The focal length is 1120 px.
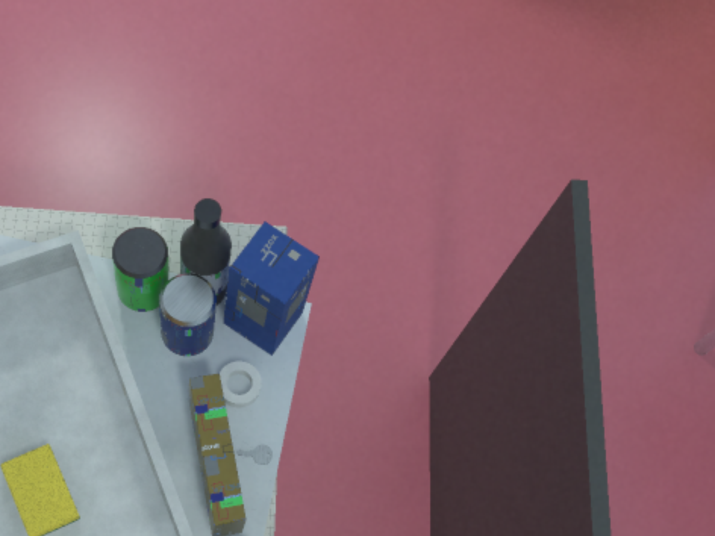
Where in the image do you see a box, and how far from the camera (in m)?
(215, 456), 1.256 m

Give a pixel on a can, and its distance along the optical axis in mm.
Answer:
(187, 314), 1282 mm

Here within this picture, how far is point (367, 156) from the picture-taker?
2.278m

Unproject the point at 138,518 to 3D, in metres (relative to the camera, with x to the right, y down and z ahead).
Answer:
(-0.257, 0.295, 1.303)

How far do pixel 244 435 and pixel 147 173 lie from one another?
0.958 metres

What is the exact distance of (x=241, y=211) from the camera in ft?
7.191

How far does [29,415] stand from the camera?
1329 mm

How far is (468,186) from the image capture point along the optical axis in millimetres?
2286

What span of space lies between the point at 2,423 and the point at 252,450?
30.2 centimetres

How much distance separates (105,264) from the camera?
1.419m

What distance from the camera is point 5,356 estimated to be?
4.434ft

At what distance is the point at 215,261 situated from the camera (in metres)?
1.286

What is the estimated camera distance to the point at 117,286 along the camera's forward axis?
4.484ft

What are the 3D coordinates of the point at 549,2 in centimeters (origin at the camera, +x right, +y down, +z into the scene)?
(41.4, -57.7, 248.7)
